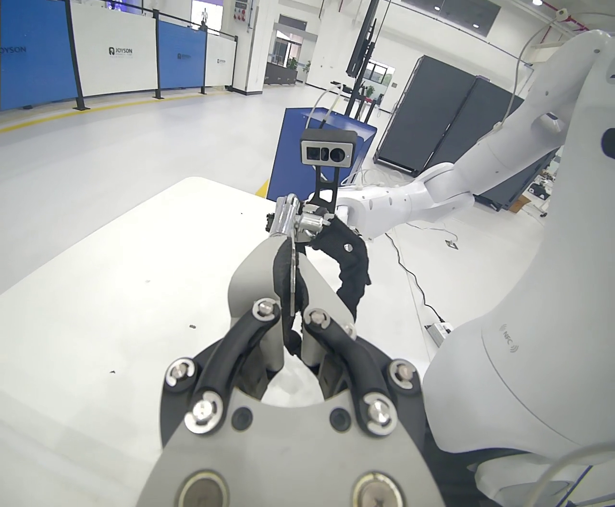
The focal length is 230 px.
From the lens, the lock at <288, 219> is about 7.2 in away.
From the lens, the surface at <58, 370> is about 11.2 in away.
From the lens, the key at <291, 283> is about 4.8 in away.
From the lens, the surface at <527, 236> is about 127.8 in away.
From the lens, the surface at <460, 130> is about 123.5 in away.
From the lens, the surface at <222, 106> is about 162.8 in away.
